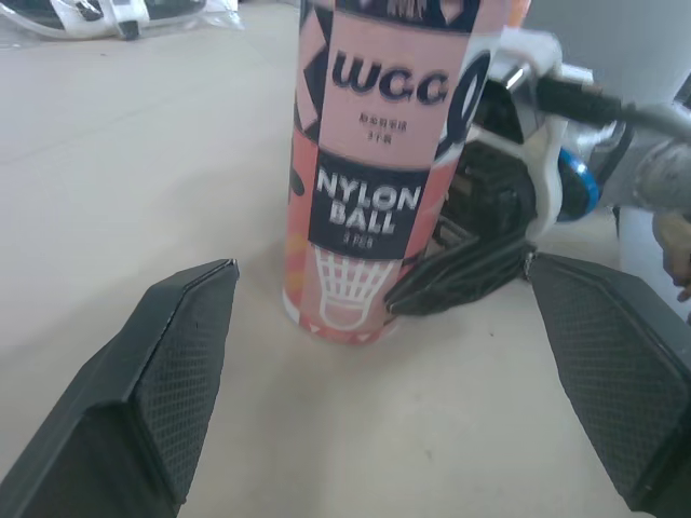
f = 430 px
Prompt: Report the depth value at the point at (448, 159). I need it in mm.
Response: ~145 mm.

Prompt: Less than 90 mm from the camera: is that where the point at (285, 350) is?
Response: No.

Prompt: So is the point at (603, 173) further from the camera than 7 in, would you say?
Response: Yes.

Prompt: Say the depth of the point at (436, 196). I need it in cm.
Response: ~16 cm.

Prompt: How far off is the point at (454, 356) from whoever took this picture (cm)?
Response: ~21 cm.

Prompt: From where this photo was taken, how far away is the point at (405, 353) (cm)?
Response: ~21 cm.

